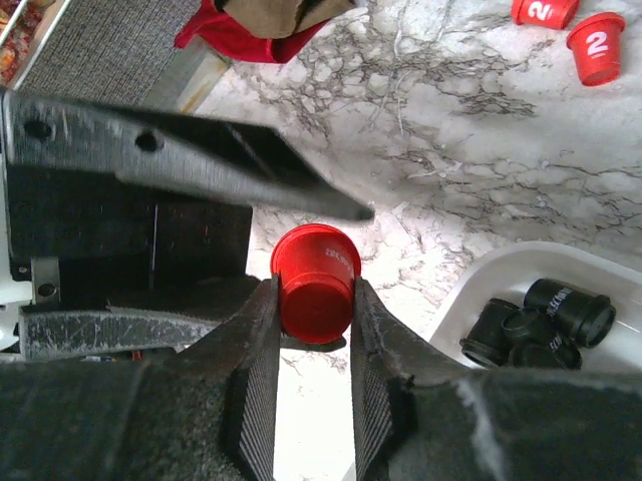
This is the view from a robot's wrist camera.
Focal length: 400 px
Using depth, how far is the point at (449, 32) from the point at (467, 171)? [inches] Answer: Around 6.3 inches
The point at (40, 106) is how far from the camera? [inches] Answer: Around 4.8 inches
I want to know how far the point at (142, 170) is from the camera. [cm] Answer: Around 13.3 centimeters
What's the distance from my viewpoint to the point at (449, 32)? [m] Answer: Around 0.391 meters
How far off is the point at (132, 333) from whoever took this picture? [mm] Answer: Around 152 millimeters
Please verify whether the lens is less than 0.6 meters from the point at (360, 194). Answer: Yes
